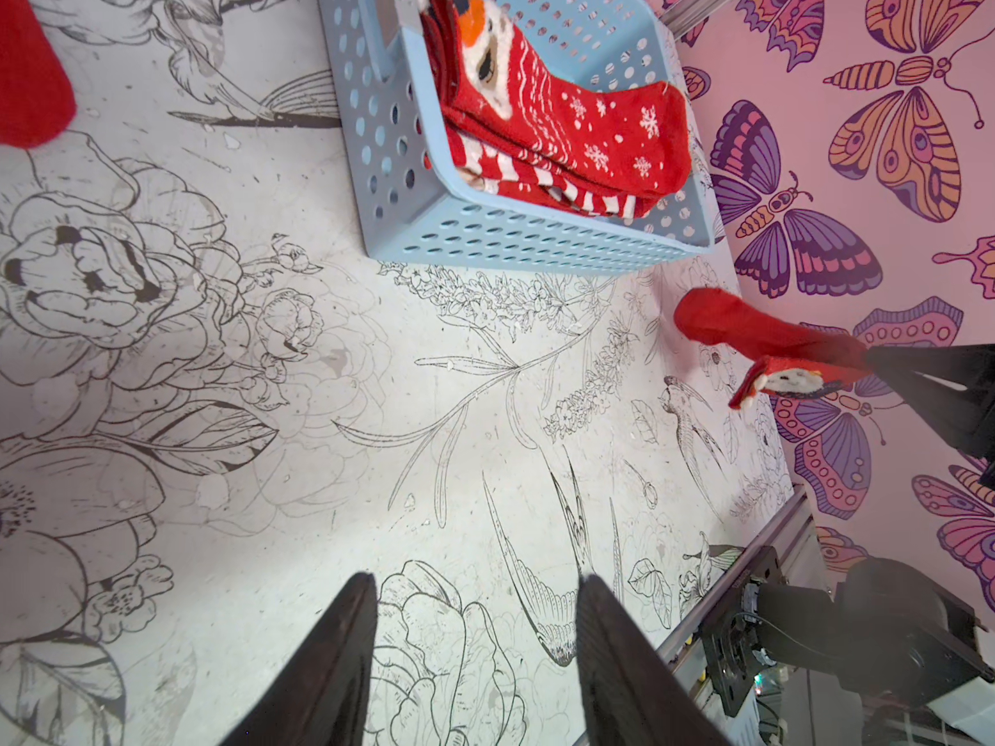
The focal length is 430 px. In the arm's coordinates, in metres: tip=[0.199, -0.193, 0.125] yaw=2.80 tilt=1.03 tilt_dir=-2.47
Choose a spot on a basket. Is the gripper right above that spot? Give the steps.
Basket: pixel (596, 32)
Spot straight below the gripper: (294, 562)
Gap right in the image ≈ 0.183 m
Gap up in the image ≈ 0.388 m
Image right, in the arm's axes = (cos(yaw), sin(yaw)) = (cos(2.80), sin(2.80)) = (-0.942, 0.335)
Image up, in the arm's axes = (-sin(yaw), cos(yaw)) = (-0.335, -0.942)
Move = gap right × image right + gap up × image up = 0.183 × (-0.942, 0.335) + 0.388 × (-0.335, -0.942) = (-0.302, -0.304) m
Goal = tip + move = (0.199, -0.193) + (-0.302, -0.304) = (-0.103, -0.497) m
Length of the move = √((-0.302)² + (-0.304)²) = 0.429 m
Lined up (within 0.02 m)? 0.429 ≥ 0.02, so no
